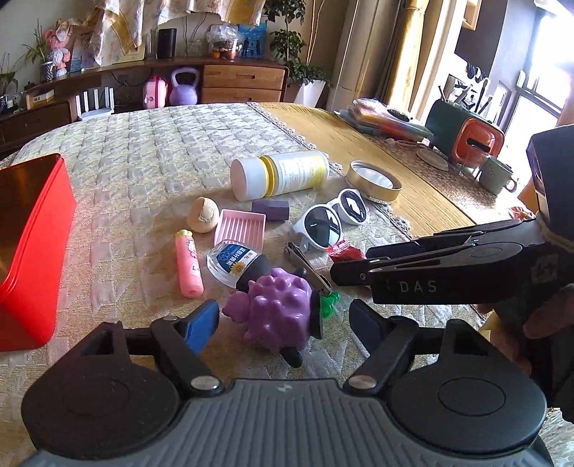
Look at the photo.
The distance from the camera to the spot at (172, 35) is 1.222 m.
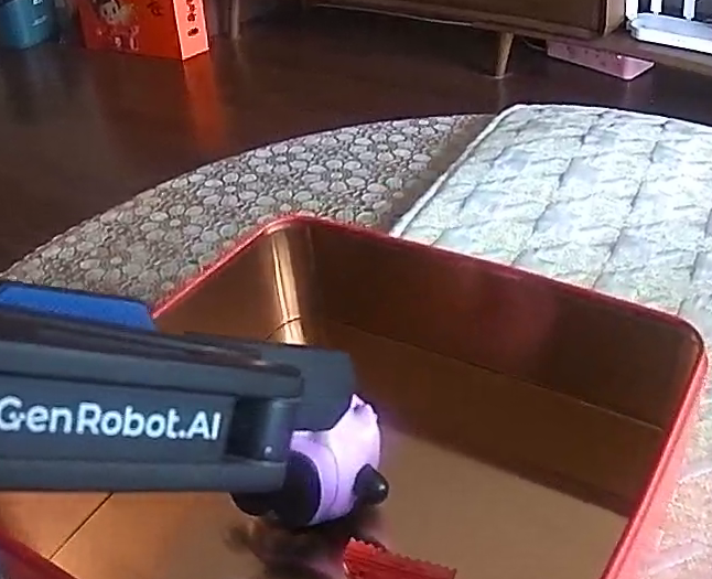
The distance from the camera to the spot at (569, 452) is 0.296 m.
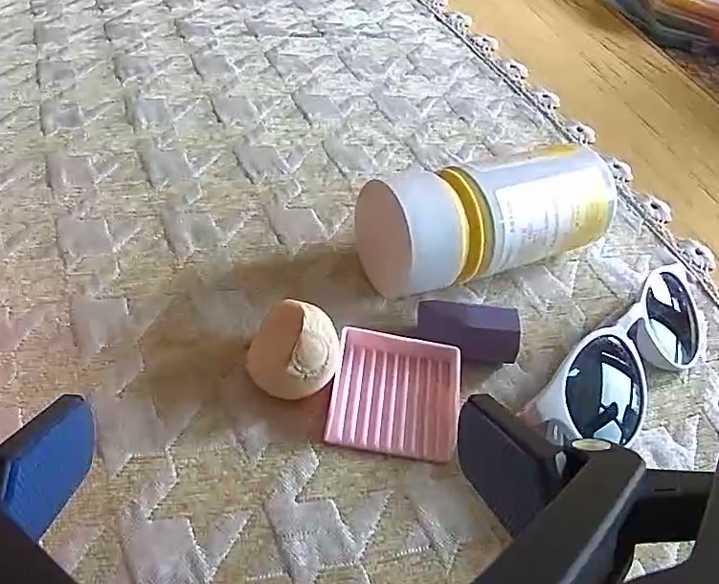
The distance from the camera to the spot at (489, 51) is 0.451 m.
